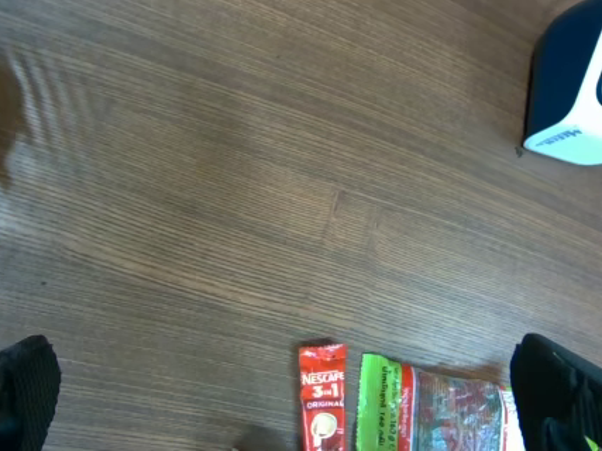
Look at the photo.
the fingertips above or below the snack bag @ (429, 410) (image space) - Above.
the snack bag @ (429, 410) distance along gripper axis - 6 inches.
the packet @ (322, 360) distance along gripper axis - 6 inches.
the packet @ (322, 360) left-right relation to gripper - Right.
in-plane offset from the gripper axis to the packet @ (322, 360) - 1 inch right and 7 inches down.
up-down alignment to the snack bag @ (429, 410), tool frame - 9 inches down.
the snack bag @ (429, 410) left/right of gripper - Right.
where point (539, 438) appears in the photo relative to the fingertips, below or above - Below.
